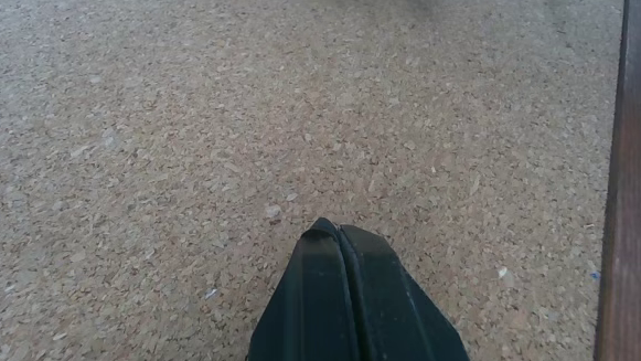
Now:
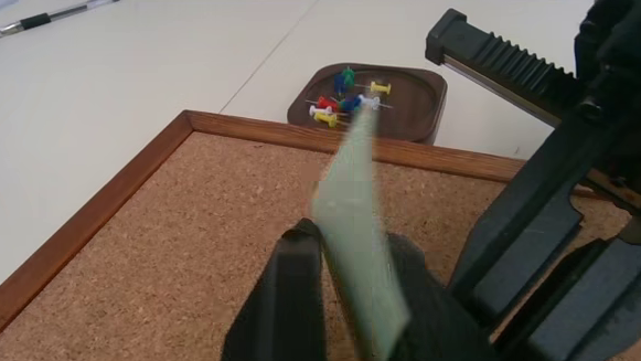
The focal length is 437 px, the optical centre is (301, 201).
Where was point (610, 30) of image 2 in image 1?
moved
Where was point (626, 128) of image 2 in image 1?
out of view
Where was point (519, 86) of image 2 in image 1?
out of view
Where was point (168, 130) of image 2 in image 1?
out of view
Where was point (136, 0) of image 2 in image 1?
out of view
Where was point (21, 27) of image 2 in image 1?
out of view
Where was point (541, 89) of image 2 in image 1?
out of view
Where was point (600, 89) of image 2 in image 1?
out of view
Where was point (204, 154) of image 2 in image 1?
out of view
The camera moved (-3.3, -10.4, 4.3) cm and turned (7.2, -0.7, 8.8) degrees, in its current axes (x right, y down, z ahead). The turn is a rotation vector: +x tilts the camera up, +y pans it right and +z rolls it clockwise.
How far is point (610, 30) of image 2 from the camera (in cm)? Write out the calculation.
In image 1: it moved, so can't triangulate
Estimated depth ≈ 10.5 cm
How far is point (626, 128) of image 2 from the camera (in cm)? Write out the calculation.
In image 1: out of view, so can't triangulate
Estimated depth ≈ 10.0 cm
